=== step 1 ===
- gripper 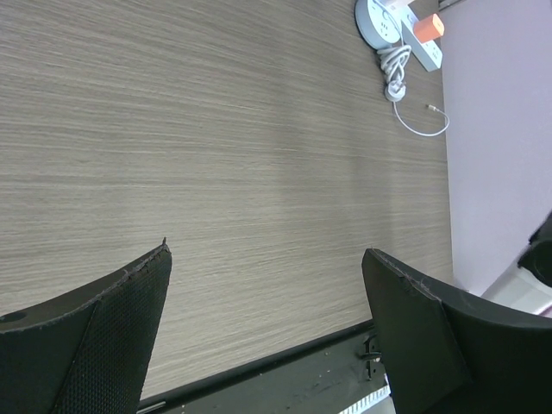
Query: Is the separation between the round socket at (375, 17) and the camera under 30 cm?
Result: No
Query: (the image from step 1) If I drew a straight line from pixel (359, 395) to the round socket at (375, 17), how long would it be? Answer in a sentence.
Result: A straight line from pixel (359, 395) to the round socket at (375, 17) would be 64.6 cm long.
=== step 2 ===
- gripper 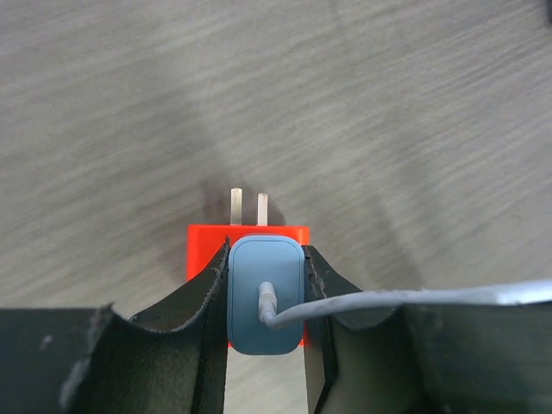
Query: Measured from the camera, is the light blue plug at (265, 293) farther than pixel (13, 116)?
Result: No
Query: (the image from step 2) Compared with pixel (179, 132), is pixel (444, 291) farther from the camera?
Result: Yes
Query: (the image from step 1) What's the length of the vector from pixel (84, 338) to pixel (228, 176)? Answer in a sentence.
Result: As the crow flies, pixel (84, 338) to pixel (228, 176) is 35.7 cm.
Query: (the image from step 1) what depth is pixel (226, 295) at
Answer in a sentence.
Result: The z-distance from the camera to pixel (226, 295) is 41.7 cm.
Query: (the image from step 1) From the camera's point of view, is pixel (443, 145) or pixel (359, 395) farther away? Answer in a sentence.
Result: Of pixel (359, 395) and pixel (443, 145), the one sitting further away is pixel (443, 145).
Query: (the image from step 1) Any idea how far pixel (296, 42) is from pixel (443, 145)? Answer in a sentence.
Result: The distance of pixel (296, 42) from pixel (443, 145) is about 47.1 cm.
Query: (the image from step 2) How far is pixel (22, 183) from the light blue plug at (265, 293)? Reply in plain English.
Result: Straight-line distance, pixel (22, 183) to the light blue plug at (265, 293): 16.4 cm.
